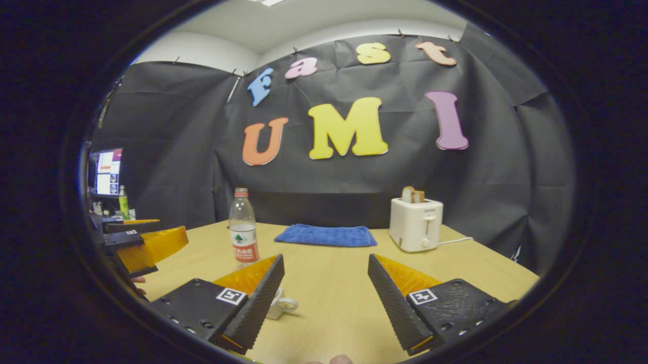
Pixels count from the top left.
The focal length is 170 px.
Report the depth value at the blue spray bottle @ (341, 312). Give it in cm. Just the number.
Not in view.

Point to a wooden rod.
Wooden rod not visible.

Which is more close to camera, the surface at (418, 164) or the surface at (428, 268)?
surface at (428, 268)

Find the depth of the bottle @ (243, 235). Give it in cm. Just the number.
30.8

